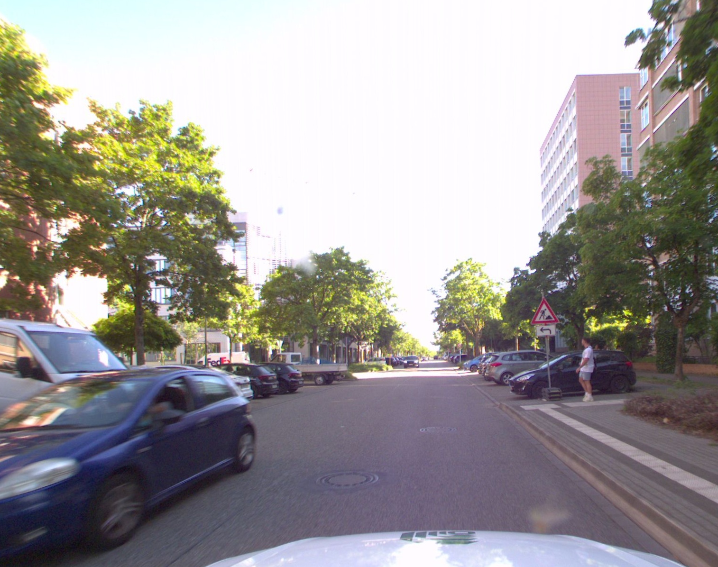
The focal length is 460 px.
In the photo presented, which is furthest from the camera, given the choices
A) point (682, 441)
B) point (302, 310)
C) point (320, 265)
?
point (320, 265)

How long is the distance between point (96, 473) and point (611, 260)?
18.6m

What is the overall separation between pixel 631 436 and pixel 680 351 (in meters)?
11.1

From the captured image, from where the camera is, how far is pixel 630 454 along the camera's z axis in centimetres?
521

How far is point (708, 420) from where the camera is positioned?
19.9 feet

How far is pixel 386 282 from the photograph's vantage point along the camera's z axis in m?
56.6

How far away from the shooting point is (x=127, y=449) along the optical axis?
14.3 ft

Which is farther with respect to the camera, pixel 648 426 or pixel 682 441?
pixel 648 426

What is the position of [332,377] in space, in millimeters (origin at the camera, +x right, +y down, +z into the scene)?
(-1456, 5503, 27315)

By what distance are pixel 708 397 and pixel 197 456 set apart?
27.9 ft

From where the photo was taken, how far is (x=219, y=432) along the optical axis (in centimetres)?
571

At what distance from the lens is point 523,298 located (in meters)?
26.3

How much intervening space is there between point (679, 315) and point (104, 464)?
1727 centimetres

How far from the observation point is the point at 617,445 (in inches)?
227

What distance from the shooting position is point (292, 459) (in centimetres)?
690

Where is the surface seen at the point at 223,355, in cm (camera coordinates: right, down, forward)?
(-1389, 762, 5061)

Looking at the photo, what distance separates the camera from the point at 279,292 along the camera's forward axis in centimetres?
3350

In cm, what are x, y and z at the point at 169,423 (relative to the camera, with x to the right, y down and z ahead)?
(-189, 141, 487)

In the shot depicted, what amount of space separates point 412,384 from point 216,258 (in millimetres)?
11184

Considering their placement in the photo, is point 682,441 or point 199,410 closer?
point 199,410

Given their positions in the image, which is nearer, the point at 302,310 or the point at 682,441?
the point at 682,441

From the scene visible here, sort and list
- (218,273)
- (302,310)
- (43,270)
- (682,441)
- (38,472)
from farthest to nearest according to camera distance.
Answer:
(302,310) → (218,273) → (43,270) → (682,441) → (38,472)

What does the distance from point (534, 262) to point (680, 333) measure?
11.1 m
